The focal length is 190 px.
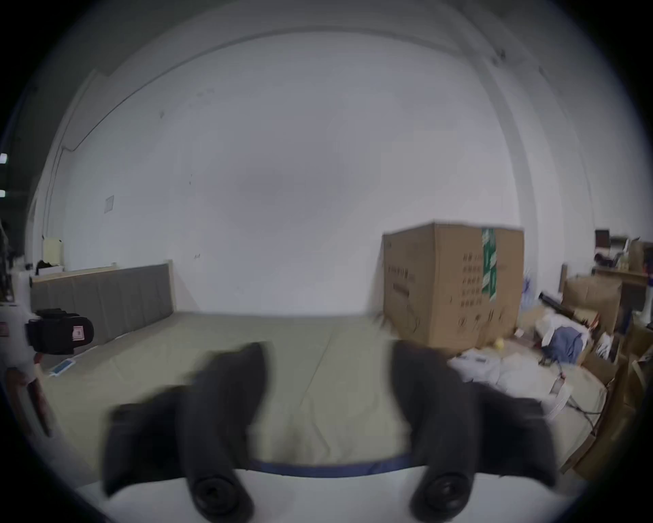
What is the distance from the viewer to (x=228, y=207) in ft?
3.77

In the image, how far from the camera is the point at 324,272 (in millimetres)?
1190

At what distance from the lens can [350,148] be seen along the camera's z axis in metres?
1.14

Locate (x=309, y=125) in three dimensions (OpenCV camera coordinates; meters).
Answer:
(-0.117, -0.942, 1.118)

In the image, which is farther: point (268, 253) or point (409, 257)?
point (268, 253)

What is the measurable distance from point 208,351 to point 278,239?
2.463 feet

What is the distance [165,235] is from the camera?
3.754 feet

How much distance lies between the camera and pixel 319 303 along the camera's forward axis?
1199 millimetres

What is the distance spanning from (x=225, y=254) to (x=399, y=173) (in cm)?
127.5

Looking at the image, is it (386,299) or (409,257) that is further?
(386,299)

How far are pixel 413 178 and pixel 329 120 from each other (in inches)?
27.91

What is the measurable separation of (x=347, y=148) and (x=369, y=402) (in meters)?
1.34

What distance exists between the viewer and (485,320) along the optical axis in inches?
22.94

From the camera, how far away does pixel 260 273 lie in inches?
46.48

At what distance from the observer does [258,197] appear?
1.15m

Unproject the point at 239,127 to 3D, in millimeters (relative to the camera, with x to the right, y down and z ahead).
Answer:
(-634, -986, 1106)

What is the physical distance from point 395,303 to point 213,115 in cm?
189.7

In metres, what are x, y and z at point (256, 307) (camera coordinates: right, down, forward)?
(-0.457, 0.298, 1.190)

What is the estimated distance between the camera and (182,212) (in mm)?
1141

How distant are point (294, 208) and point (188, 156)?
100.7cm

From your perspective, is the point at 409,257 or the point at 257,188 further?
the point at 257,188
